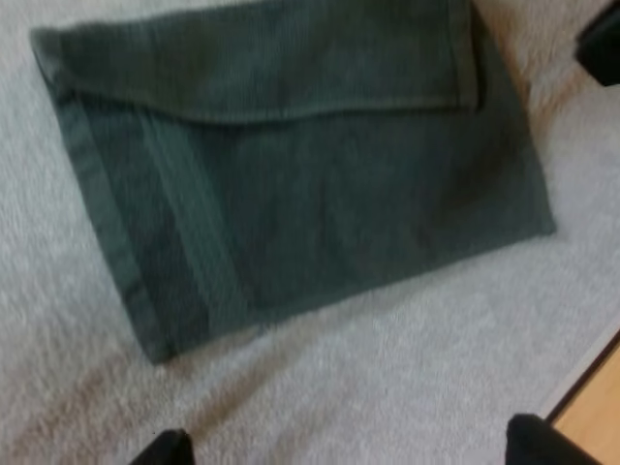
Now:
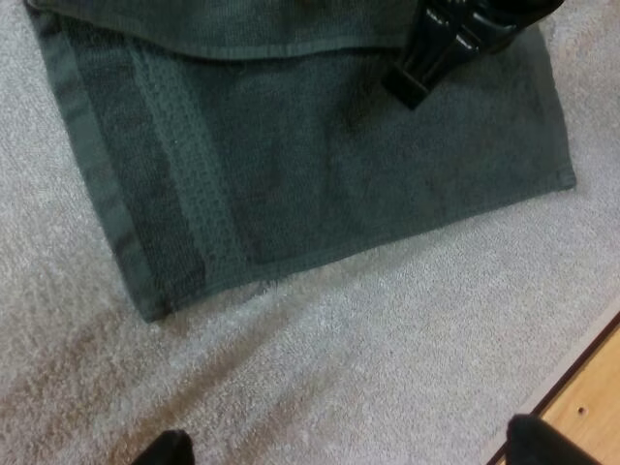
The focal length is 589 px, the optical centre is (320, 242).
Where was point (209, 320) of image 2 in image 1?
[212, 362]
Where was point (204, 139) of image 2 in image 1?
[208, 193]
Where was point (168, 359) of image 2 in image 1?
[173, 400]
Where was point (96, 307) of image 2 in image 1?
[105, 351]
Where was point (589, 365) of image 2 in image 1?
[578, 403]
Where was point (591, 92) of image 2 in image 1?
[566, 145]
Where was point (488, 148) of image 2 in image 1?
[472, 198]
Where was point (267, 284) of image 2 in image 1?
[267, 327]
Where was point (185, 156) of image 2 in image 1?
[190, 209]
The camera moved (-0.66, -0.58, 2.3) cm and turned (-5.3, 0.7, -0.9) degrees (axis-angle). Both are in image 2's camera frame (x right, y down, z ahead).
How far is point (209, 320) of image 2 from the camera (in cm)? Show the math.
Same point in image 1: (212, 362)
Lens distortion: small
With the camera's turn undone = (212, 362) rotated by (5.3, -0.7, 0.9) degrees = (205, 305)
Shift in y = 305 − 320 = -15 px
Pixels from centre = 305 − 242 = 63 px
Depth = (focal length × move down − pixels from centre × move ahead) / shift = (589 × (-0.58) − 63 × 2.3) / (-15) = (-341.62 − 144.9) / (-15) = -486.52 / (-15) = 32.4 cm
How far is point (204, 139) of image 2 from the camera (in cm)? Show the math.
Same point in image 1: (208, 193)
Lens distortion: small
With the camera's turn undone = (208, 193) rotated by (5.3, -0.7, 0.9) degrees = (200, 136)
Shift in x = 200 − 204 = -4 px, too small to triangulate
Estimated depth ≈ 32.8 cm
